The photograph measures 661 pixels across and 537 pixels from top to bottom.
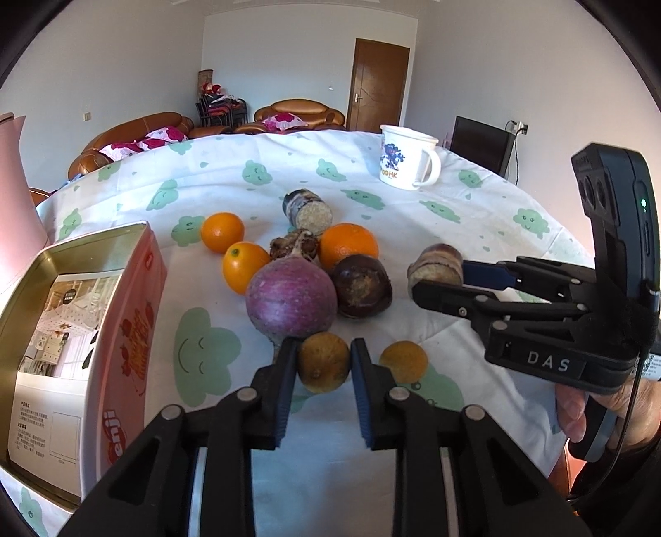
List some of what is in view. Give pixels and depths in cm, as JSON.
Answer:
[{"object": "dark brown fruit", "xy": [361, 284], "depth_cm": 15.4}, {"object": "open pink tin box", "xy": [136, 289], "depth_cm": 12.5}, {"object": "white mug", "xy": [407, 157], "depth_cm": 33.8}, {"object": "big purple round fruit", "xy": [291, 299], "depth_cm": 11.6}, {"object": "small brownish-yellow fruit", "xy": [323, 369], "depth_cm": 10.6}]

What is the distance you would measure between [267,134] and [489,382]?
0.46 m

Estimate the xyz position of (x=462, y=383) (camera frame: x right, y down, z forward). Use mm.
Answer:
(87, 63, 131)

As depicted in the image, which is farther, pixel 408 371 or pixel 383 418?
pixel 408 371

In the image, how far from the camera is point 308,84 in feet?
10.13

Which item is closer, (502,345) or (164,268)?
(502,345)

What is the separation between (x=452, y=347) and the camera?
0.500 feet

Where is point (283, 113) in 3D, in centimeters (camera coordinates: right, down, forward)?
(-56.4, -236.6, 293.1)

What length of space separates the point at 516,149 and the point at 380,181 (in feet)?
4.36

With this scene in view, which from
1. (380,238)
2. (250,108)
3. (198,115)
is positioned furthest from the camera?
(250,108)

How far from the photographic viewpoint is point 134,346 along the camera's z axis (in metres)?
0.11

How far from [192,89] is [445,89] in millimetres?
3684

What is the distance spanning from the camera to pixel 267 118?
2984 mm

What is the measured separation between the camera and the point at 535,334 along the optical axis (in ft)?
0.24

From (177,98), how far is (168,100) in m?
0.24

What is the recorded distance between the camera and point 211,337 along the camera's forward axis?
143mm

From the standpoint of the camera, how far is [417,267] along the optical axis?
154mm

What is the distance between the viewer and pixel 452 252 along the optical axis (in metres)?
0.15
